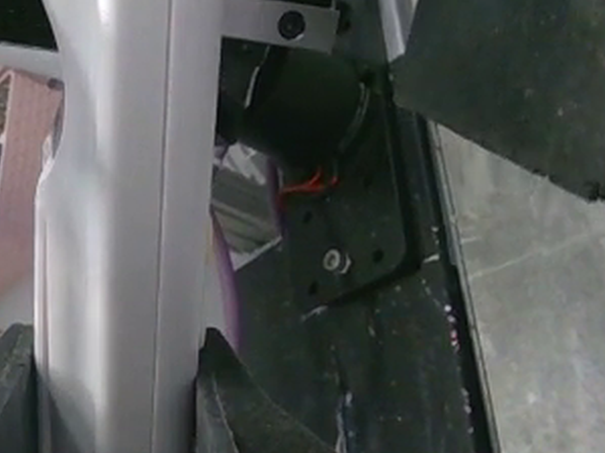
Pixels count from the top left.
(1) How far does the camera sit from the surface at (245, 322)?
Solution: The camera is 18.4 inches from the surface at (245, 322).
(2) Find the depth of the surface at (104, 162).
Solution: It's about 3.9 inches away.
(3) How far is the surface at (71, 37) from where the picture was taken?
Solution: Depth: 3.9 inches.
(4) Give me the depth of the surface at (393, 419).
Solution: The depth is 15.0 inches.
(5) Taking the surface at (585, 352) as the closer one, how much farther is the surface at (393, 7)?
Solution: 5.4 inches.
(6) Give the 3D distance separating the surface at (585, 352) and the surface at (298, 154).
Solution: 6.6 inches
